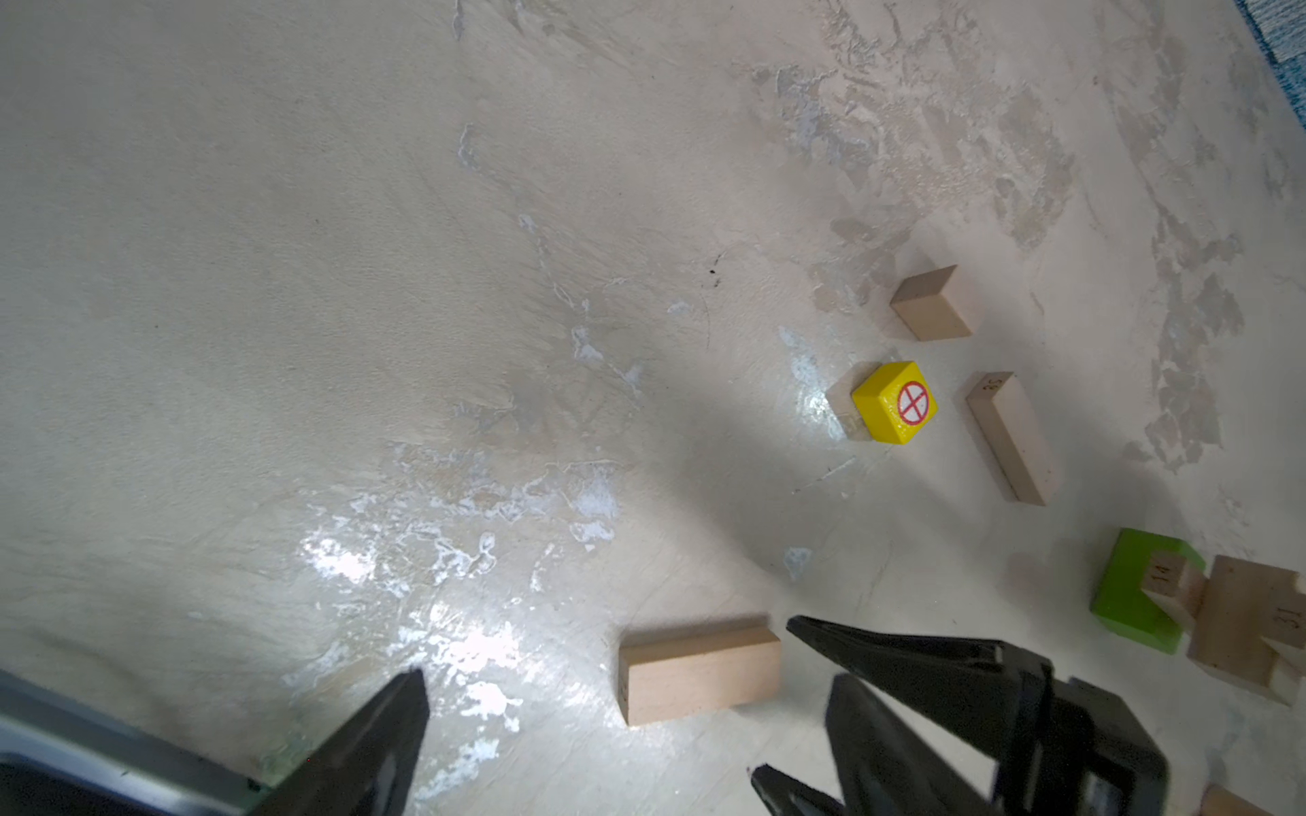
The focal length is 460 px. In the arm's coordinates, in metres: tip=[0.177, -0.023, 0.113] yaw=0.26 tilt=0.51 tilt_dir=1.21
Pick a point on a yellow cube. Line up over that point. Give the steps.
Yellow cube: at (894, 403)
Spot straight below the gripper: (545, 505)
Error right in the picture ~ 0.169 m
Error up in the picture ~ 0.038 m
Picture right, in the arm's axes = (cos(yaw), sin(yaw)) = (cos(0.26), sin(0.26)) = (0.966, 0.257)
Picture up, in the arm's axes = (-sin(yaw), cos(yaw)) = (-0.257, 0.966)
Move = error right * picture right + error up * picture up = 0.169 * (0.966, 0.257) + 0.038 * (-0.257, 0.966) = (0.153, 0.080) m
Target = tip + move = (0.177, -0.023) + (0.153, 0.080) = (0.330, 0.057) m
Distance to move = sqrt(0.153**2 + 0.080**2) = 0.173 m
Lined up before moving (within 0.02 m)? 0.173 >= 0.02, so no
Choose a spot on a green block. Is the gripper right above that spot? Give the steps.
Green block: at (1137, 600)
Spot straight below the gripper: (545, 505)
Error right in the picture ~ 0.362 m
Error up in the picture ~ -0.082 m
Picture right, in the arm's axes = (cos(yaw), sin(yaw)) = (cos(0.26), sin(0.26)) = (0.966, 0.257)
Picture up, in the arm's axes = (-sin(yaw), cos(yaw)) = (-0.257, 0.966)
Move = error right * picture right + error up * picture up = 0.362 * (0.966, 0.257) + (-0.082) * (-0.257, 0.966) = (0.371, 0.014) m
Target = tip + move = (0.177, -0.023) + (0.371, 0.014) = (0.548, -0.009) m
Distance to move = sqrt(0.371**2 + 0.014**2) = 0.371 m
Lined up (within 0.02 m)? 0.371 >= 0.02, so no
